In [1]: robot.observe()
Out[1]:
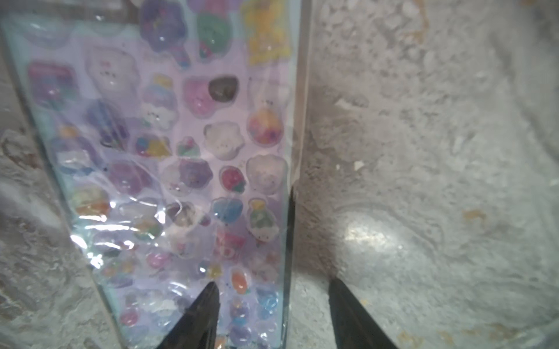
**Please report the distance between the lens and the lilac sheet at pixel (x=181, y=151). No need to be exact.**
Approx. 8 cm.

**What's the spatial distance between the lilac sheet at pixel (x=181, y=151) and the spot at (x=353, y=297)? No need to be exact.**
Approx. 9 cm.

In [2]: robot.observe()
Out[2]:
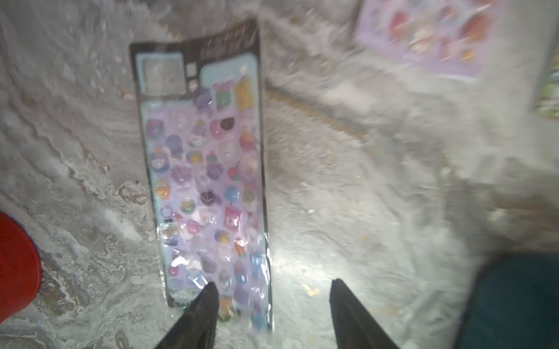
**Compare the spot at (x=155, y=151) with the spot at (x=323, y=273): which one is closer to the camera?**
The spot at (x=155, y=151).

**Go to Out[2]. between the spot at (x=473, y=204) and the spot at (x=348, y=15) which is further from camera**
The spot at (x=473, y=204).

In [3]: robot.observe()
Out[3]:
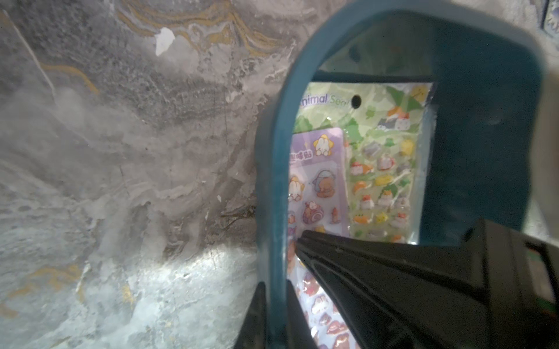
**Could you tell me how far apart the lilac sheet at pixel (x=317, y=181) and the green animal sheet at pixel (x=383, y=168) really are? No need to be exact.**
Approx. 5 cm.

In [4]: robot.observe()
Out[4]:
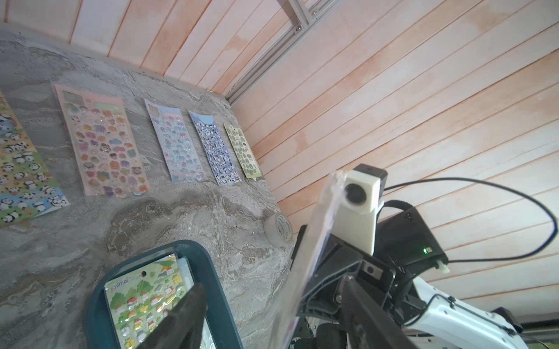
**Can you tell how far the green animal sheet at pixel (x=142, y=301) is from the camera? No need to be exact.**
Approx. 28 cm.

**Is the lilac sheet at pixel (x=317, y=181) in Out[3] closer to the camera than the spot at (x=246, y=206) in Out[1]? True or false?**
False.

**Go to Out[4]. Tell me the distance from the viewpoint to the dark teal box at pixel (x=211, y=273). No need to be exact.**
Approx. 33 cm.

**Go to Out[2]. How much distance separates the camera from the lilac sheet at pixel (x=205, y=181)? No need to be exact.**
Approx. 14 cm.

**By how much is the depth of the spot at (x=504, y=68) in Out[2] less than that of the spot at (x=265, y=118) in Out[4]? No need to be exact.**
62 cm.

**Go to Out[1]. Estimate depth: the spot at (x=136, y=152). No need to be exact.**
Approx. 8 cm.

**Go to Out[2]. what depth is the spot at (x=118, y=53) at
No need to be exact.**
Approx. 13 cm.

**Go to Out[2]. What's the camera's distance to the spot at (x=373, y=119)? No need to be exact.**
Approx. 14 cm.

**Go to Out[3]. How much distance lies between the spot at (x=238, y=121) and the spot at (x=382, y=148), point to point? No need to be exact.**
Approx. 10 cm.

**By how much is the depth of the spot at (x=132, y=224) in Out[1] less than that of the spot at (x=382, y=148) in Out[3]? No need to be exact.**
4 cm.

